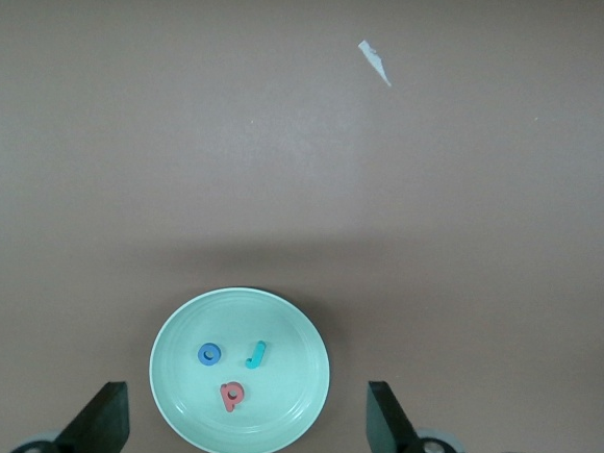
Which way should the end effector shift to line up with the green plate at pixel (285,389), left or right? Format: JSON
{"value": "right"}

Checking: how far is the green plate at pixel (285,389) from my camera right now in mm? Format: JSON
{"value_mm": 461}

